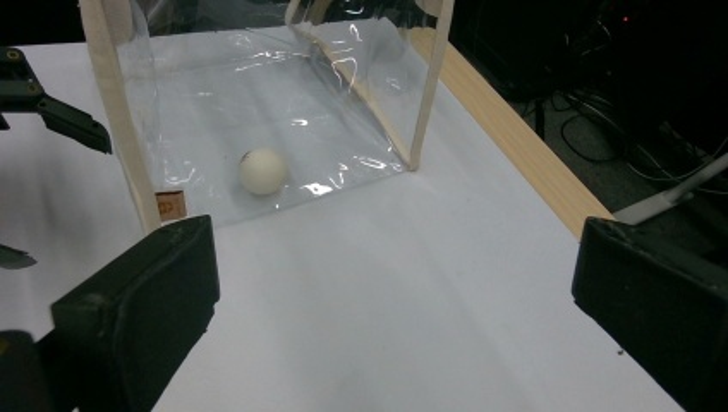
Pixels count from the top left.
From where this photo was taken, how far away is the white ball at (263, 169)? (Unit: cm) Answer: 30.7 centimetres
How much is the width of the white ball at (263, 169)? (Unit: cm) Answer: 3.9 centimetres
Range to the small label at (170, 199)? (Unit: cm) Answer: 25.1 centimetres
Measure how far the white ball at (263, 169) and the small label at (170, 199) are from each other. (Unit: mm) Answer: 78 millimetres
